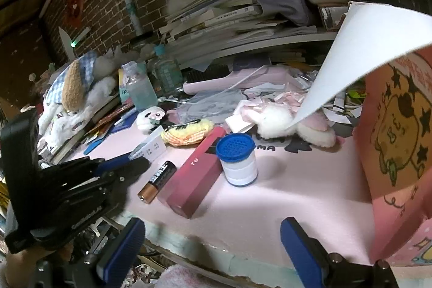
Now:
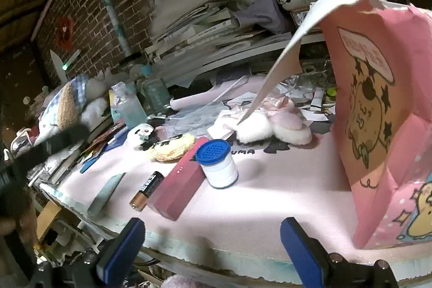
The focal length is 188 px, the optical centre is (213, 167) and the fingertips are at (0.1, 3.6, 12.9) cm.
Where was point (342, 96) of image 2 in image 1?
[370, 102]
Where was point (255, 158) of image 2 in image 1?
[275, 156]
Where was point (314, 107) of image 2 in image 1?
[336, 108]
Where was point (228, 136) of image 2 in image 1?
[248, 128]
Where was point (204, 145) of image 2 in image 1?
[225, 138]
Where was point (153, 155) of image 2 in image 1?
[166, 138]
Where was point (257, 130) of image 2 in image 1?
[280, 127]
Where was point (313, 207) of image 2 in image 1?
[332, 216]
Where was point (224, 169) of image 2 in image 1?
[245, 167]
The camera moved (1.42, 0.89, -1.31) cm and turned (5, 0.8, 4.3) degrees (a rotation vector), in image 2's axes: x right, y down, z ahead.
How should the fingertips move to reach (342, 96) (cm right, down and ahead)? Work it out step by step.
In image 1: (370, 102)
Lens distortion: too large to triangulate
Depth by eye ≈ 13.8 cm
Right of the camera ≈ 12.3 cm
Down from the camera ≈ -6.8 cm
From the fingertips = (right, down, depth) - fingertips = (12.3, -6.8, 13.8) - (0.1, 3.6, 12.9) = (12.2, -10.4, 0.9) cm
Is that point where the fingertips would close? no
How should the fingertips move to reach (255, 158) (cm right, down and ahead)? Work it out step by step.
In image 1: (275, 156)
Lens distortion: too large to triangulate
Depth by eye ≈ 18.7 cm
Right of the camera = (x - centre x) · depth / focal length = (255 - 213) · 18.7 / 188 = 4.2 cm
Down from the camera = (y - centre y) · depth / focal length = (158 - 167) · 18.7 / 188 = -0.9 cm
From the fingertips = (right, down, depth) - fingertips = (4.2, -0.9, 18.7) - (0.1, 3.6, 12.9) = (4.1, -4.5, 5.8) cm
Is that point where the fingertips would close? no
